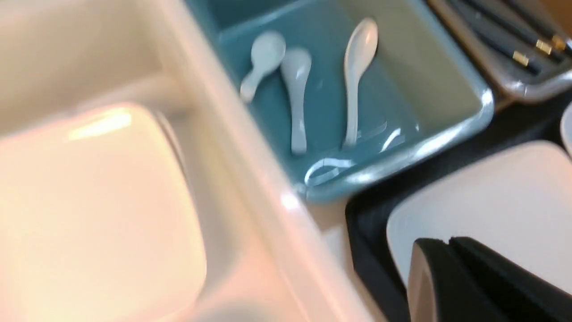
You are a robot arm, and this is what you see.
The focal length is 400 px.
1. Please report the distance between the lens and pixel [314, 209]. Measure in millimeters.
Around 432 millimetres.
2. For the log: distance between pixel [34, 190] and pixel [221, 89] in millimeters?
Around 243 millimetres.
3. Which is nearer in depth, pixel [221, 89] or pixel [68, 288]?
Pixel [221, 89].
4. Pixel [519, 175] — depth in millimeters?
Around 444 millimetres.
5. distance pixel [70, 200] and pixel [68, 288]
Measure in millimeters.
Around 86 millimetres.
